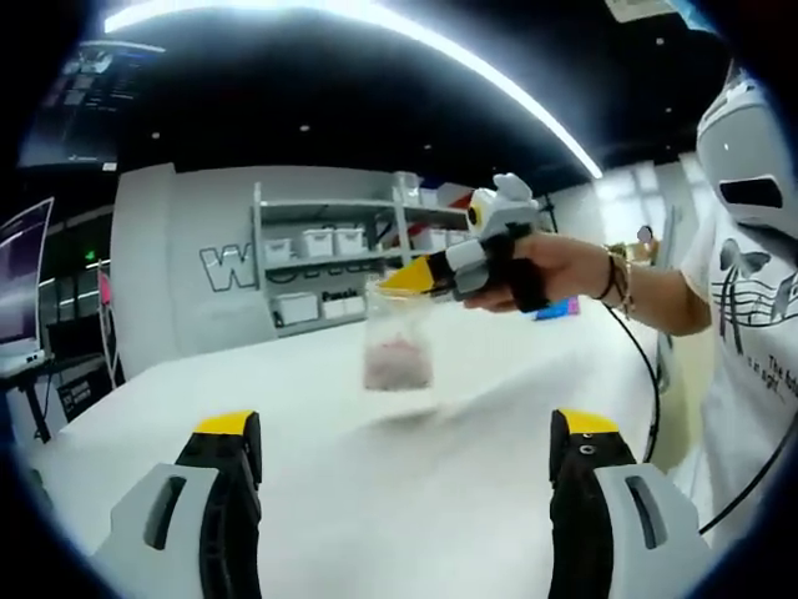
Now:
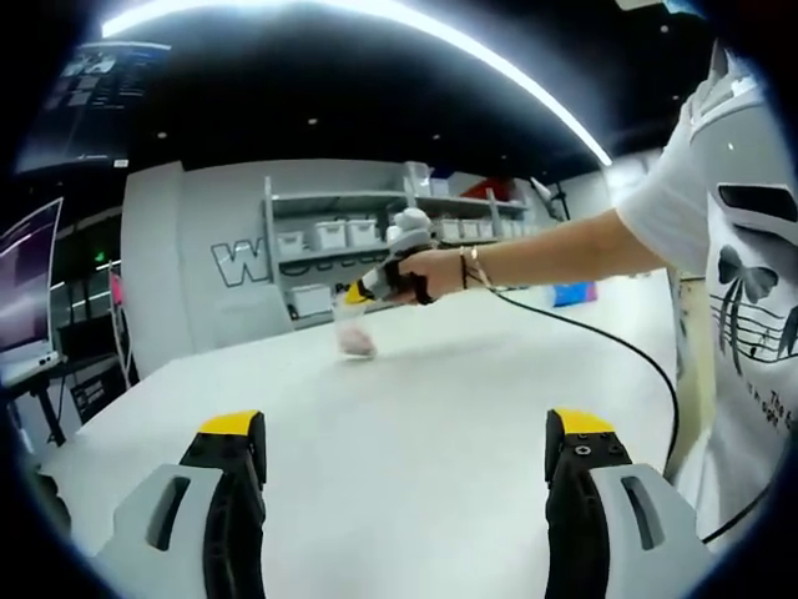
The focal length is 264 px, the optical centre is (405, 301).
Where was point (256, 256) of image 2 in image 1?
[243, 262]
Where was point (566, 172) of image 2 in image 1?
[555, 185]
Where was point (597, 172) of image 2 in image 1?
[587, 185]
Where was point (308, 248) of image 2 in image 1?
[295, 256]
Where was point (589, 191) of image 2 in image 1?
[577, 203]
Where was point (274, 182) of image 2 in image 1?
[264, 188]
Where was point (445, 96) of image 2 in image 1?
[437, 106]
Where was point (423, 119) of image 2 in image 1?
[414, 128]
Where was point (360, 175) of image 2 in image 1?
[350, 183]
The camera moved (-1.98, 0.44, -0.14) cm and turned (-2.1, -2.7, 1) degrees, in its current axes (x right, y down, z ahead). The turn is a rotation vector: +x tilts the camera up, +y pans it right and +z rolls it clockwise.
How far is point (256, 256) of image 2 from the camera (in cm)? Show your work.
In image 1: (243, 262)
Lens distortion: too large to triangulate
Depth by eye ≈ 258.9 cm
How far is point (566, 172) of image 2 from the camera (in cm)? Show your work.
In image 1: (555, 185)
Lens distortion: too large to triangulate
Depth by eye ≈ 442.0 cm
